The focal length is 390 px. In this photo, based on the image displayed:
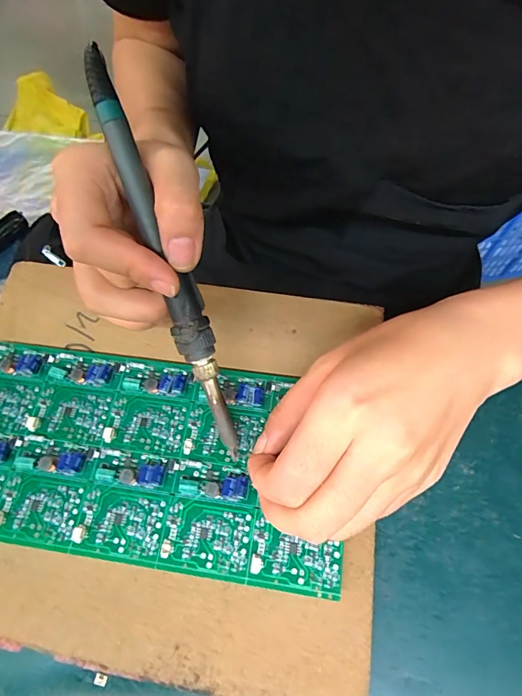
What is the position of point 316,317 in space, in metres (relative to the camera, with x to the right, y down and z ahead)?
(0.036, -0.020, 0.251)

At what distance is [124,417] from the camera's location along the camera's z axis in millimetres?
222

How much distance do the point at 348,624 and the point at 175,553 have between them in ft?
0.30

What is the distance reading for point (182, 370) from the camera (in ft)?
0.76

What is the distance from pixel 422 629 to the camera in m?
0.20

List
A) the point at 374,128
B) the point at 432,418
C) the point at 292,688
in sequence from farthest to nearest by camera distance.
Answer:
the point at 374,128, the point at 292,688, the point at 432,418

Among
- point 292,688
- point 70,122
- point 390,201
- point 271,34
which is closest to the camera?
point 292,688

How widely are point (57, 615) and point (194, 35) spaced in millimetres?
317

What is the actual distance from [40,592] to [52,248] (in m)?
0.57

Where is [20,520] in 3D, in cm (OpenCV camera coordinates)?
(-12.5, 9.0, 20.3)

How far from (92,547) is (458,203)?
0.29 metres

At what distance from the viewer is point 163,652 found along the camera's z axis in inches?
7.35

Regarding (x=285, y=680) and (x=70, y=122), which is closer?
(x=285, y=680)

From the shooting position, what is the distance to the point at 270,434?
19.2 cm

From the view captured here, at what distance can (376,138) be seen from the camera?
0.23 meters

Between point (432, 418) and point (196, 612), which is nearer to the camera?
point (432, 418)

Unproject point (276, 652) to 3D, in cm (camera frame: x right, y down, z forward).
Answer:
(0.8, 14.4, 18.5)

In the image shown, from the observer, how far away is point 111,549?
196 mm

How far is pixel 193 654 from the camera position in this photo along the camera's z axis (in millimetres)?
186

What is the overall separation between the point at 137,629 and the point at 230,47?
307mm

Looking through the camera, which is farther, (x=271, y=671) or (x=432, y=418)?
(x=271, y=671)

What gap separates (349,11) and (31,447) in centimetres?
27.4

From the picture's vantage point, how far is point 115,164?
0.18 metres
